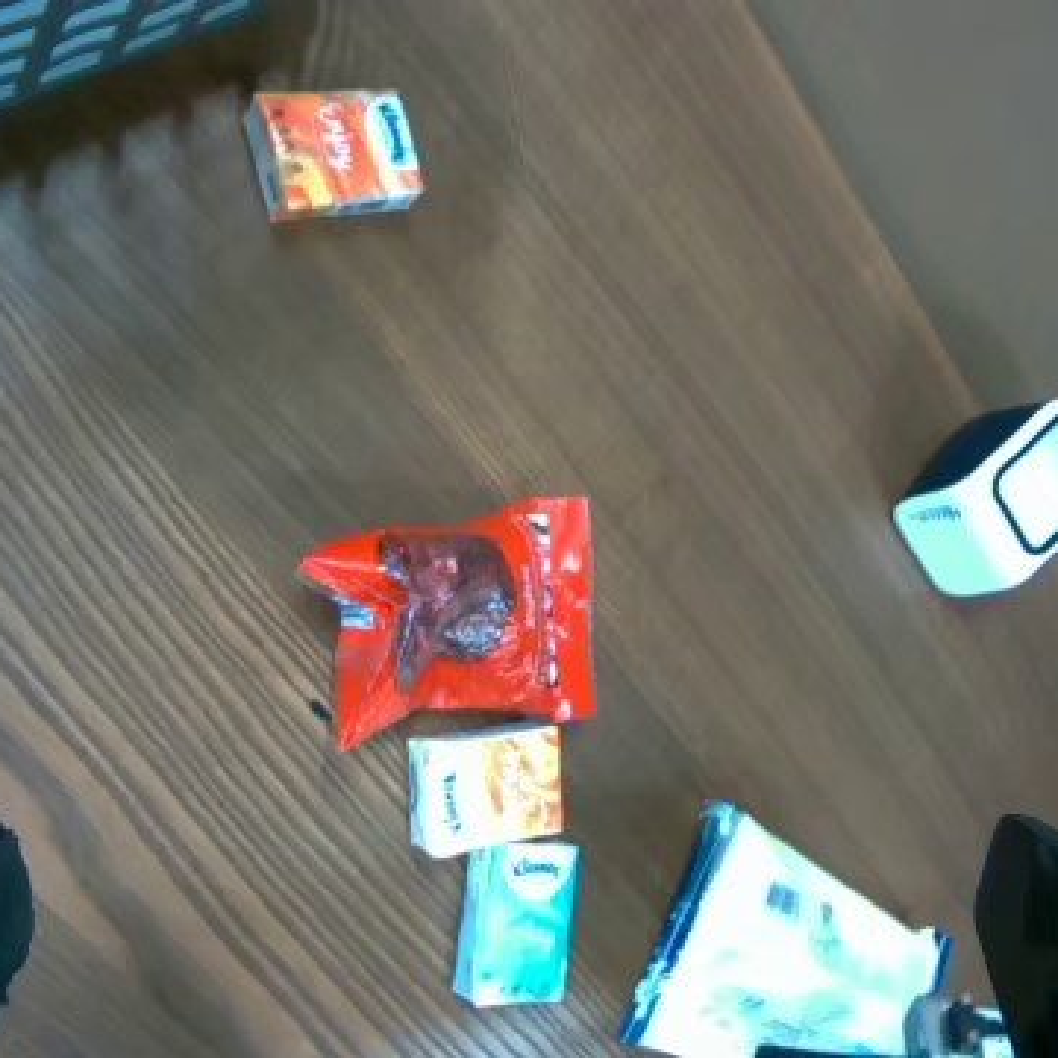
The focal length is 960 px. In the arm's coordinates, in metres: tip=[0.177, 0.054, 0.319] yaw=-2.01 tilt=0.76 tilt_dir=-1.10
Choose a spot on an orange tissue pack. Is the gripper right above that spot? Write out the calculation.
Orange tissue pack: at (330, 136)
Going straight down, the gripper lands at: (81, 694)
Gap right in the picture ~ 0.088 m
Gap up in the picture ~ 0.252 m
Picture right, in the arm's axes = (cos(yaw), sin(yaw)) = (cos(-2.01), sin(-2.01)) = (-0.425, -0.905)
Picture up, in the arm's axes = (-sin(yaw), cos(yaw)) = (0.905, -0.425)
Move = gap right * picture right + gap up * picture up = 0.088 * (-0.425, -0.905) + 0.252 * (0.905, -0.425) = (0.191, -0.187) m
Goal = tip + move = (0.177, 0.054) + (0.191, -0.187) = (0.368, -0.133) m
Distance to move = sqrt(0.191**2 + (-0.187)**2) = 0.267 m
Lined up (within 0.02 m)? 0.267 >= 0.02, so no
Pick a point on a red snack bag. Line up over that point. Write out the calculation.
Red snack bag: at (465, 601)
Going straight down, the gripper lands at: (81, 694)
Gap right in the picture ~ 0.151 m
Gap up in the picture ~ 0.041 m
Picture right, in the arm's axes = (cos(yaw), sin(yaw)) = (cos(-2.01), sin(-2.01)) = (-0.425, -0.905)
Picture up, in the arm's axes = (-sin(yaw), cos(yaw)) = (0.905, -0.425)
Move = gap right * picture right + gap up * picture up = 0.151 * (-0.425, -0.905) + 0.041 * (0.905, -0.425) = (-0.027, -0.154) m
Goal = tip + move = (0.177, 0.054) + (-0.027, -0.154) = (0.150, -0.100) m
Distance to move = sqrt((-0.027)**2 + (-0.154)**2) = 0.156 m
Lined up already (within 0.02 m)? 0.156 >= 0.02, so no
